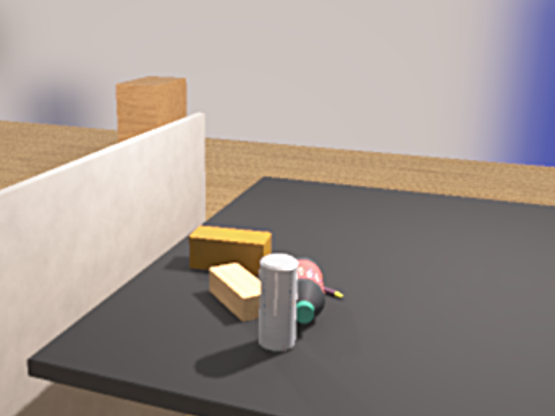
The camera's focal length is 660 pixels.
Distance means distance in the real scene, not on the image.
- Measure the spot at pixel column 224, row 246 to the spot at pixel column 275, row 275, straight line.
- approx. 311 mm
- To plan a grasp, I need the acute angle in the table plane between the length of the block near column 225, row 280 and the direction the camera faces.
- approx. 31°
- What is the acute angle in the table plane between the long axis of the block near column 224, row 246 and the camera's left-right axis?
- approx. 12°
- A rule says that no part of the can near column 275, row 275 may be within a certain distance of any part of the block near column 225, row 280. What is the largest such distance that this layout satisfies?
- approx. 56 mm
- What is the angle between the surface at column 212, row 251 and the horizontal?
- approx. 90°
